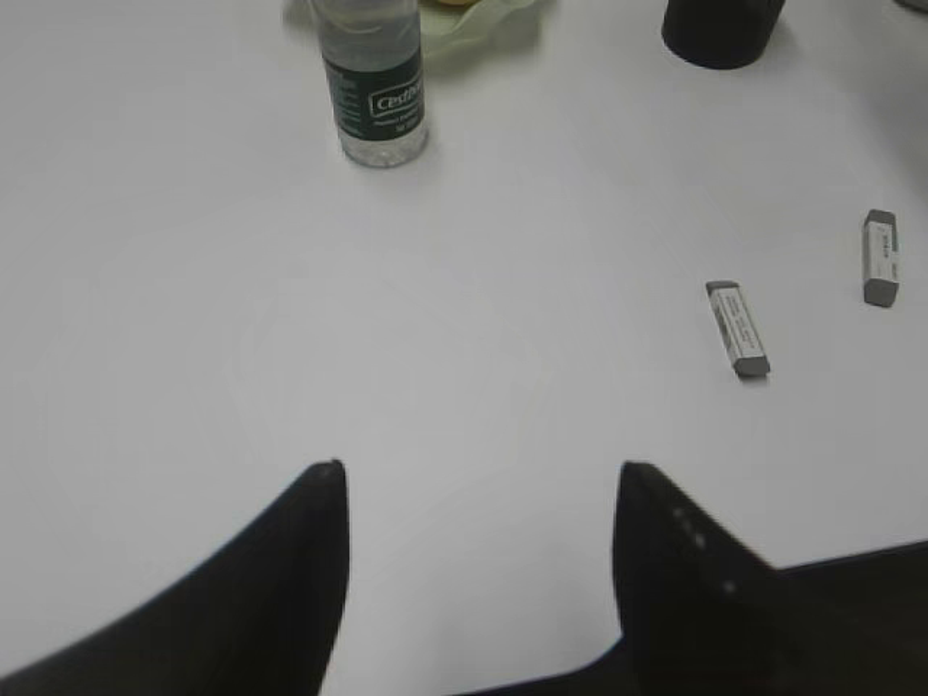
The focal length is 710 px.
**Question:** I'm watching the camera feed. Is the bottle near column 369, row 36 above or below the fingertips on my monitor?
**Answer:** above

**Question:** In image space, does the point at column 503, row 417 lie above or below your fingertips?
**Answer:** above

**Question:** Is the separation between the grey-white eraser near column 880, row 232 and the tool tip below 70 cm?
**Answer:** yes

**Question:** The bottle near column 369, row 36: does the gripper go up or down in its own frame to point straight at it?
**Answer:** up

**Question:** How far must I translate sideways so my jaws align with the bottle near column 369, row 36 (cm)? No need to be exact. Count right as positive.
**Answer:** -6

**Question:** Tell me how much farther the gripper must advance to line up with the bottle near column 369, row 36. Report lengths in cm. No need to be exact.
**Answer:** 32

